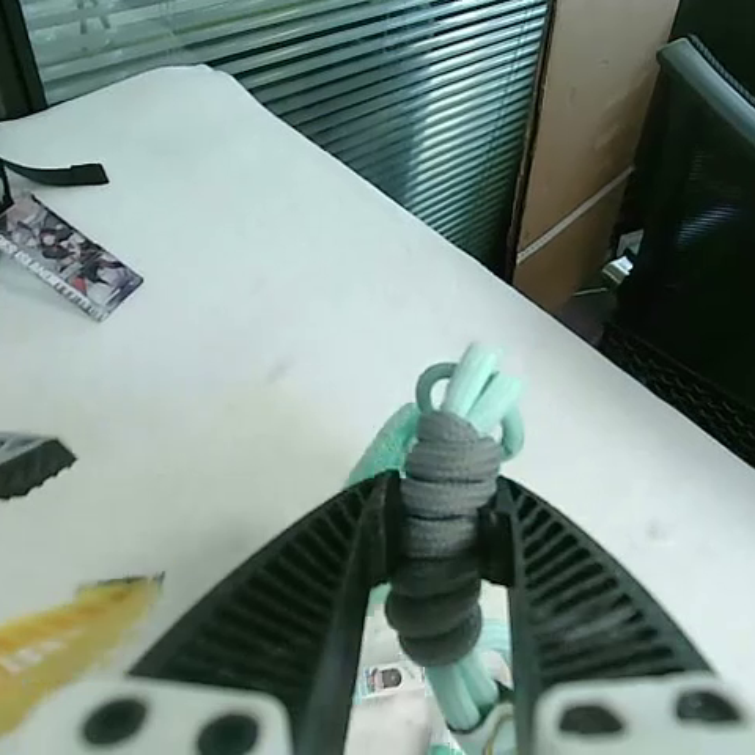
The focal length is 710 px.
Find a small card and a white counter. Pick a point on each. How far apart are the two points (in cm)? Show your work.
Small card: pixel (58, 250), depth ~ 49.5 cm
White counter: pixel (181, 315), depth ~ 50.9 cm
Offset across the image ~ 9.0 cm
Depth offset = 50.9 - 49.5 = 1.4 cm
Total distance = sqrt(offset across the image**2 + depth offset**2) = sqrt(9.0**2 + 1.4**2) = 9.1 cm
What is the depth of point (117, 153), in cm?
59.9
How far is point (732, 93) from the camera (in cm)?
47.3
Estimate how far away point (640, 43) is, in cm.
115.0
